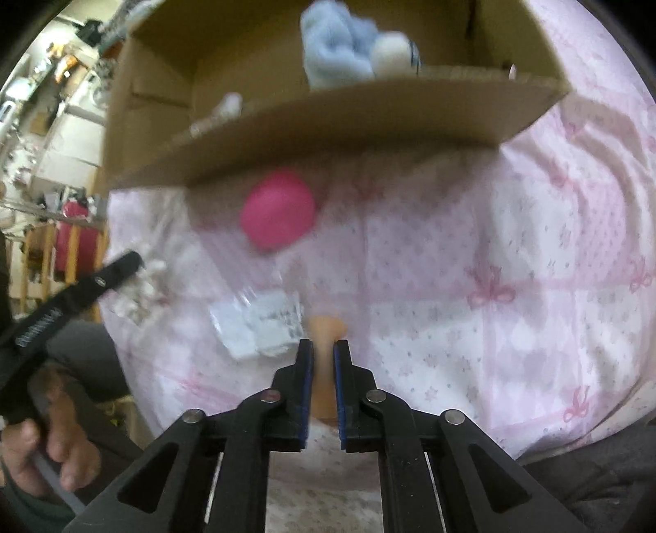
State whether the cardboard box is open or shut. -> open
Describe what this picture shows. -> A black two-jawed gripper reaches over a pink and white patterned cloth holding a round pink object, a small clear packet and a tan object, with an open cardboard box containing a light blue item behind them and a person's hand at the left.
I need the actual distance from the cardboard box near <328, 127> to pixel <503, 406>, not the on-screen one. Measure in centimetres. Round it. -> 16 centimetres
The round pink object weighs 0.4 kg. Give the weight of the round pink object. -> 0.4 kg
